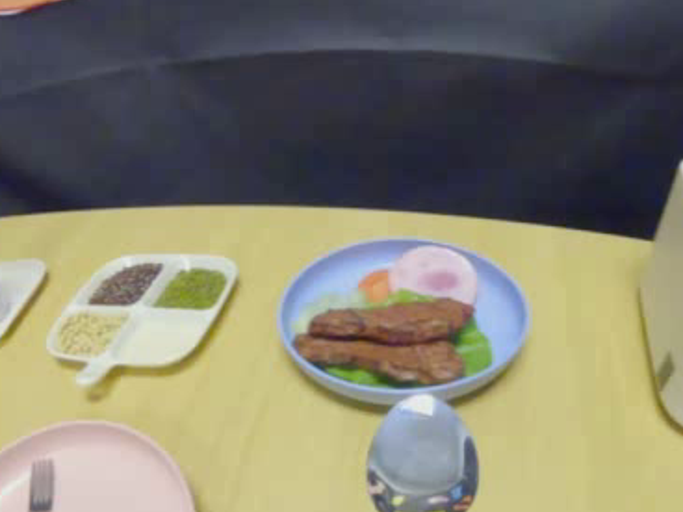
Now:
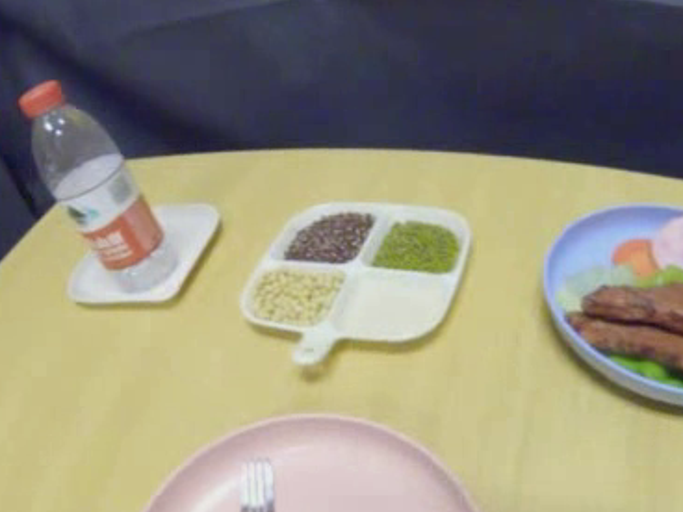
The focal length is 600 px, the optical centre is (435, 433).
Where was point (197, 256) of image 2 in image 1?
[24, 304]
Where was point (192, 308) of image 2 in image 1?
[14, 347]
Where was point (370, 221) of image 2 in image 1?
[159, 269]
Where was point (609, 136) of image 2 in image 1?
[391, 181]
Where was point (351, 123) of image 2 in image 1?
[170, 181]
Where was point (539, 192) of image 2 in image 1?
[308, 235]
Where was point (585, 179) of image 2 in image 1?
[354, 220]
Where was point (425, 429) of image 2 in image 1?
[170, 434]
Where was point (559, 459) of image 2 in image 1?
[272, 453]
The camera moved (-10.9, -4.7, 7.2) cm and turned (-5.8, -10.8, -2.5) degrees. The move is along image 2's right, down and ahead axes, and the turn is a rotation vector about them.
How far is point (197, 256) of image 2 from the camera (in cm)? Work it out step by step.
Match in image 1: (24, 304)
Lens distortion: too large to triangulate
Estimated depth ≈ 46.6 cm
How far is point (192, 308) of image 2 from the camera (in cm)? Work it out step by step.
Match in image 1: (14, 347)
Lens distortion: too large to triangulate
Estimated depth ≈ 44.8 cm
